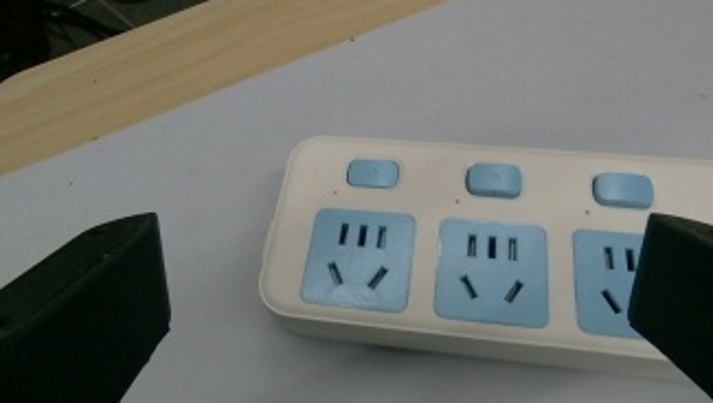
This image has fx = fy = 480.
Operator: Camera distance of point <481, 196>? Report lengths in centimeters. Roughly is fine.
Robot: Maybe 16 centimeters.
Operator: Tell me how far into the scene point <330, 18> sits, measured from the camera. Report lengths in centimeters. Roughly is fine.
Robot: The camera is 29 centimeters from point <330, 18>.
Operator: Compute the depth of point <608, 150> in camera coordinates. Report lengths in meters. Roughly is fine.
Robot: Maybe 0.20 meters.
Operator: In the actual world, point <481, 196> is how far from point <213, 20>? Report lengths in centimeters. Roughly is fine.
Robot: The distance is about 22 centimeters.
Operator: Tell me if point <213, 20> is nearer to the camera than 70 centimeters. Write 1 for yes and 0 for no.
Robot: 1
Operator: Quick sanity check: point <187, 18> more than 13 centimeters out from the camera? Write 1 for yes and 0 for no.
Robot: 1
